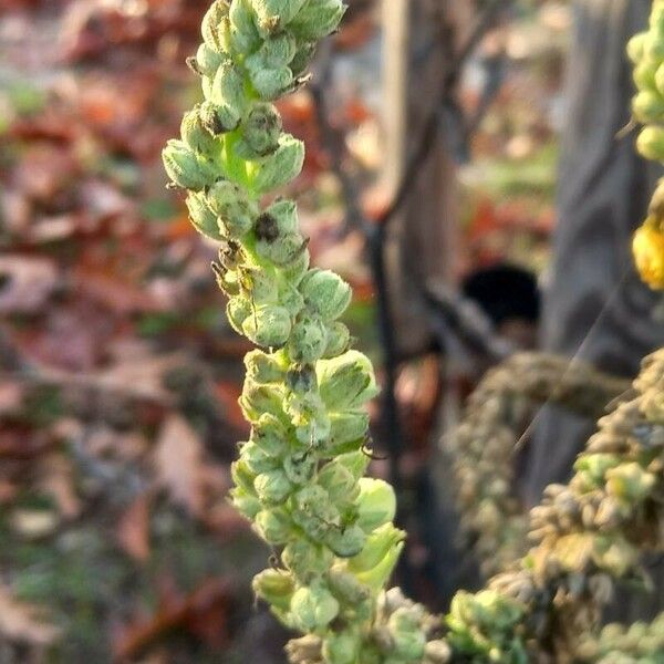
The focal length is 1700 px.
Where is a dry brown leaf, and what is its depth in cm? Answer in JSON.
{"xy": [180, 463], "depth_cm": 134.6}
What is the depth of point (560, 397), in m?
0.760
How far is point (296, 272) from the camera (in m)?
0.529
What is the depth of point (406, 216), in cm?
125.1
